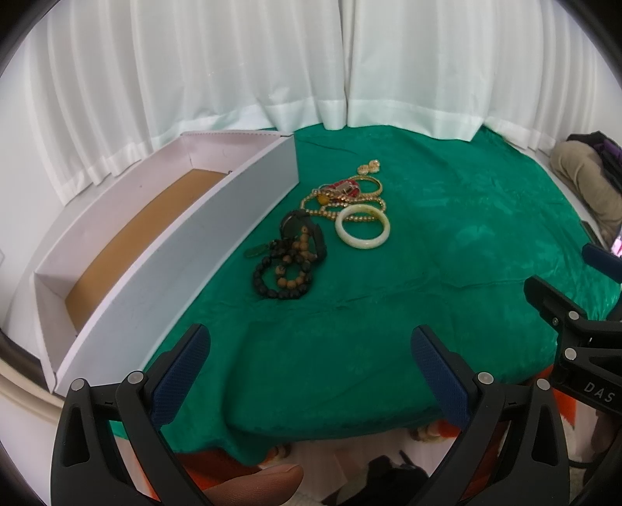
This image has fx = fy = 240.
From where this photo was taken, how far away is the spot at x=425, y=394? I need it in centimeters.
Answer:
I'd say 18.0 centimeters.
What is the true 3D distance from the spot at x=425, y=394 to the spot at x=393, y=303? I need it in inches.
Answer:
They're about 4.1 inches apart.
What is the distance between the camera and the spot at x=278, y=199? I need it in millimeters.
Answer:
385 millimeters or so.
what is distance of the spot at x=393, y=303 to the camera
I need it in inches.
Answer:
The spot at x=393, y=303 sits about 9.6 inches away.
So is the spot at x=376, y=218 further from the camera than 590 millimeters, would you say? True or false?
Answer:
false
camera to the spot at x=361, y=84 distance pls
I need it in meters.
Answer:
About 0.504 meters.
